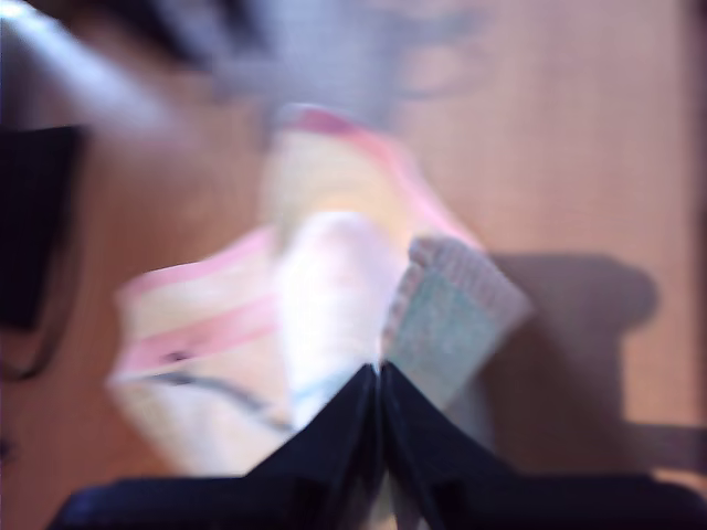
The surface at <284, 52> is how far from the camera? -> 33.2 cm
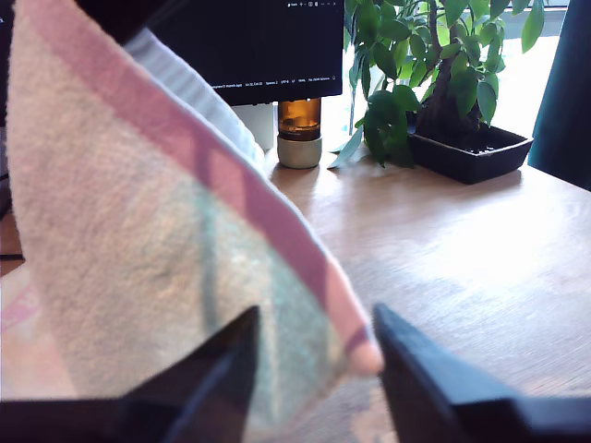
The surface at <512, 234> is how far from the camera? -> 43.6 cm
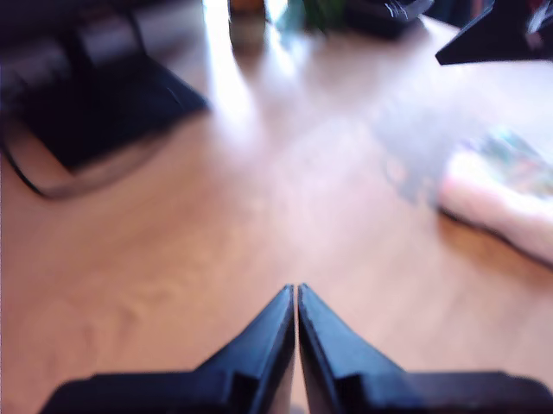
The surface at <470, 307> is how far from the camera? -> 31.3 cm
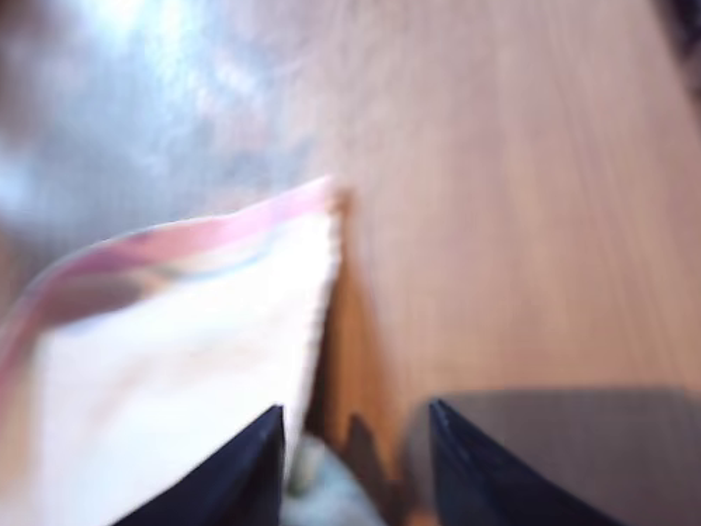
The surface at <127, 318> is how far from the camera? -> 23.1 cm
